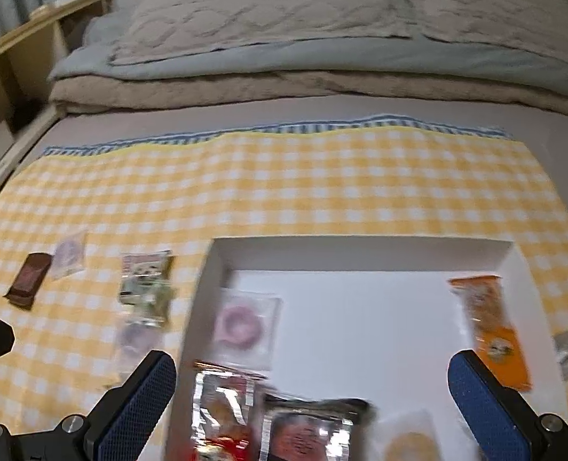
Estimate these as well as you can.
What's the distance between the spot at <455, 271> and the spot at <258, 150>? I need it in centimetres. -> approximately 32.9 cm
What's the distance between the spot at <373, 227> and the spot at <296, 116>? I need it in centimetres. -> approximately 33.5 cm
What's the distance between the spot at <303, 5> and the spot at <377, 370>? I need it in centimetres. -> approximately 77.3 cm
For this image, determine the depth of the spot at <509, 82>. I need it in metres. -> approximately 0.598 m
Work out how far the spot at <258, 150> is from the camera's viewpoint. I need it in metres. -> approximately 0.497 m
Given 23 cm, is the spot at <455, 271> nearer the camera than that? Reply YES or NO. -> NO
